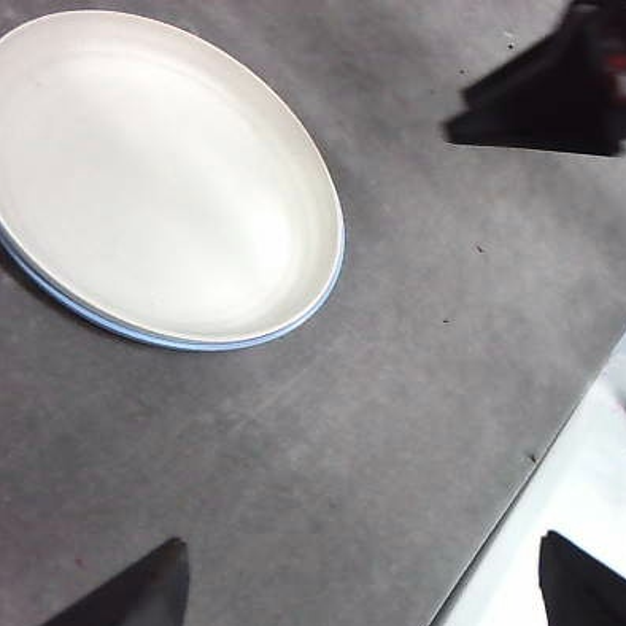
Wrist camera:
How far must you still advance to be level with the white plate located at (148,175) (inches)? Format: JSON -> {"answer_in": 12.6}
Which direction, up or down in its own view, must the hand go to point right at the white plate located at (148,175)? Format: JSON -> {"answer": "up"}
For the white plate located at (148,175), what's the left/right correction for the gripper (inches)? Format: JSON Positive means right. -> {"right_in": -4.9}
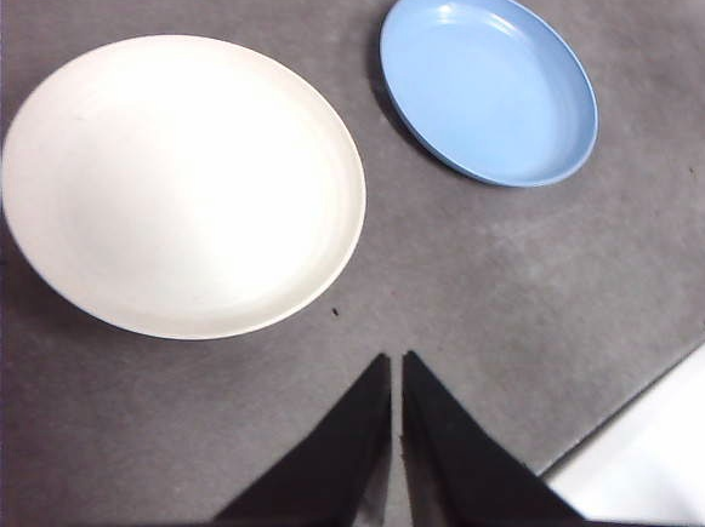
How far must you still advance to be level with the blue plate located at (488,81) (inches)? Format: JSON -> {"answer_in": 15.6}
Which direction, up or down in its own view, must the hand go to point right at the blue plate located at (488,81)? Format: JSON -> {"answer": "up"}
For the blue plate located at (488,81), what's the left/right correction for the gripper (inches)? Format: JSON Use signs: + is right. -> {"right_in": 3.1}
